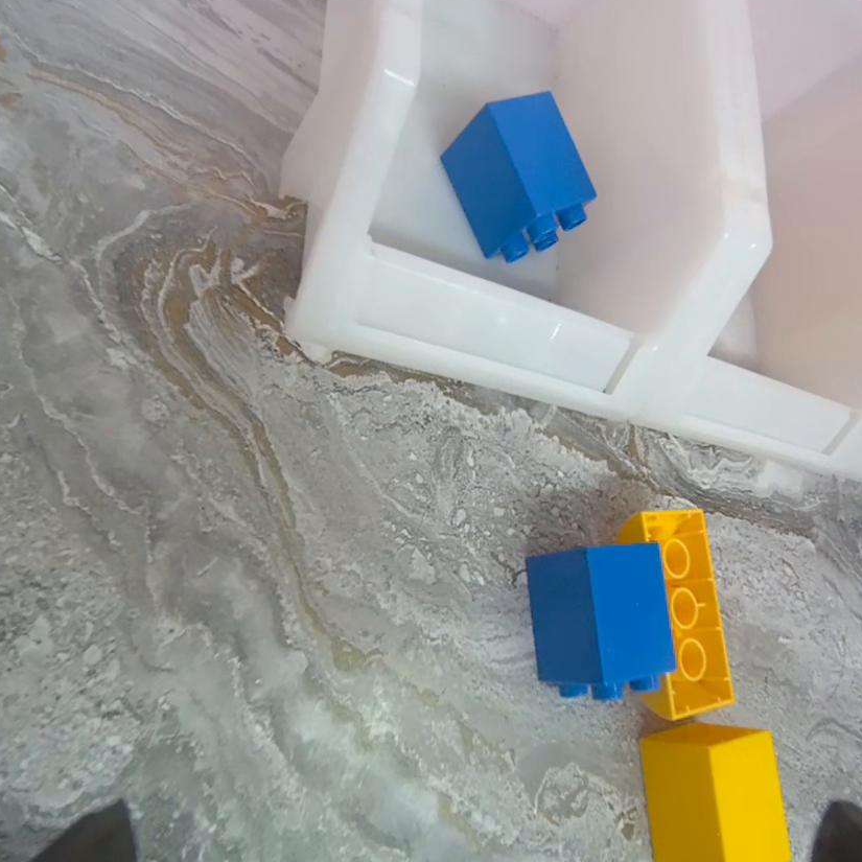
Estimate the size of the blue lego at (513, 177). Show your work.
True size: about 4.3 cm
Edge pixels: (460, 201), (577, 150)
Size in pixels = sqrt((577 - 460)^2 + (201 - 150)^2) = 128 px
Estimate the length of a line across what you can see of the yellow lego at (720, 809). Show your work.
True size: about 4.4 cm
Edge pixels: (648, 818), (782, 803)
Size in pixels = sqrt((782 - 648)^2 + (818 - 803)^2) = 135 px
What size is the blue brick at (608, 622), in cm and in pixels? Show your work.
True size: about 4.3 cm
Edge pixels: (534, 631), (668, 616)
Size in pixels = sqrt((668 - 534)^2 + (631 - 616)^2) = 135 px
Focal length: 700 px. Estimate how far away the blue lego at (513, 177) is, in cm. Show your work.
Distance from the camera = focal length * true size / size in pixels = 700 * 4.3 / 128 = 23.5 cm
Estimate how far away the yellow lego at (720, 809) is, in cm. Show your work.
Distance from the camera = focal length * true size / size in pixels = 700 * 4.4 / 135 = 22.8 cm
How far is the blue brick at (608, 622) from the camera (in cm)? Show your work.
Distance from the camera = focal length * true size / size in pixels = 700 * 4.3 / 135 = 22.3 cm
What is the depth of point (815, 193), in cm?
32.2
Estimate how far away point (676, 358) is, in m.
0.229
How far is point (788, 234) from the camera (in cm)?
33.1
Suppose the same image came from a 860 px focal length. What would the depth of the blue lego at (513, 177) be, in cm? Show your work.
Distance from the camera = focal length * true size / size in pixels = 860 * 4.3 / 128 = 28.9 cm
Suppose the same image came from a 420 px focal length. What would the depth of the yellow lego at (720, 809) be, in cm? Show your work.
Distance from the camera = focal length * true size / size in pixels = 420 * 4.4 / 135 = 13.7 cm
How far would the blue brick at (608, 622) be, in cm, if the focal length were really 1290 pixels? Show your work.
Distance from the camera = focal length * true size / size in pixels = 1290 * 4.3 / 135 = 41.1 cm
